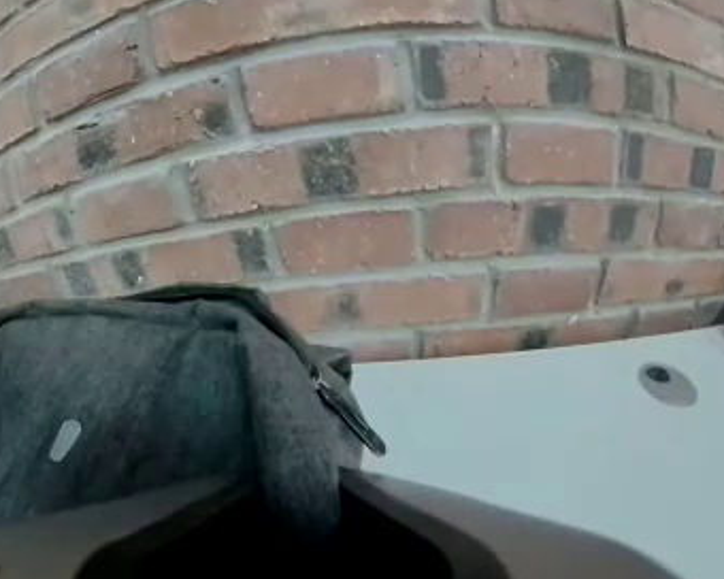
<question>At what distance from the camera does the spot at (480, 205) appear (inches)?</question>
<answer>10.0 inches</answer>
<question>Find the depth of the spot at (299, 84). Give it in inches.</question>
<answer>8.1 inches</answer>
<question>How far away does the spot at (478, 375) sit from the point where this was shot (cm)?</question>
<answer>28.7 centimetres</answer>
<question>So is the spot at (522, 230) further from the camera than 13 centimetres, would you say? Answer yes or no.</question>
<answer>Yes</answer>
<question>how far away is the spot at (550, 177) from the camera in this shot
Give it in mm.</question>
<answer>249 millimetres</answer>
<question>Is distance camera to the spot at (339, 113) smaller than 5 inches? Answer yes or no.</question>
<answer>No</answer>
